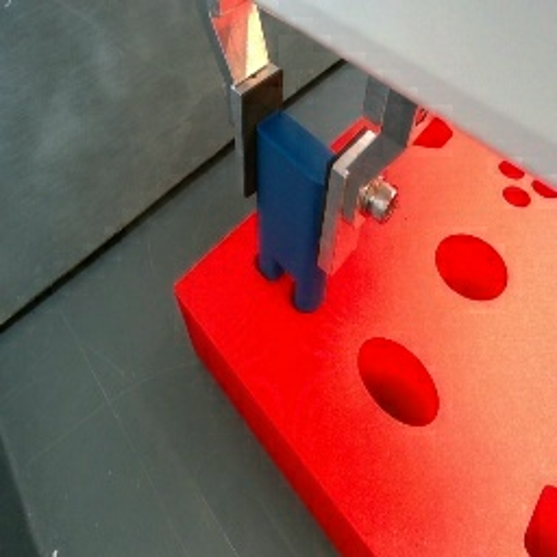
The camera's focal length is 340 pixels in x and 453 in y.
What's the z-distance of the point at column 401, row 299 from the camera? Seen from the camera, the point at column 401, row 299 lies at a depth of 0.170m.
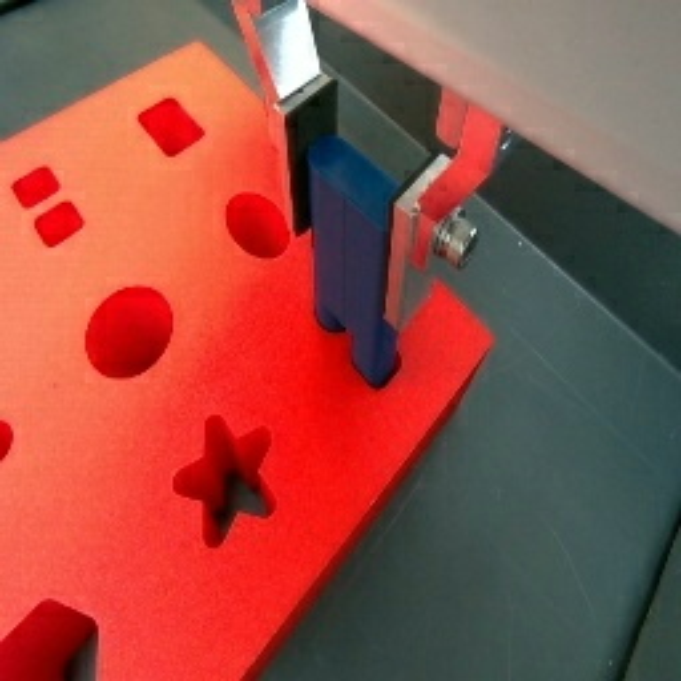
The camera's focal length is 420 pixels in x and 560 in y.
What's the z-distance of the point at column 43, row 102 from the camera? Seen from the camera, the point at column 43, row 102 lies at a depth of 0.302m.
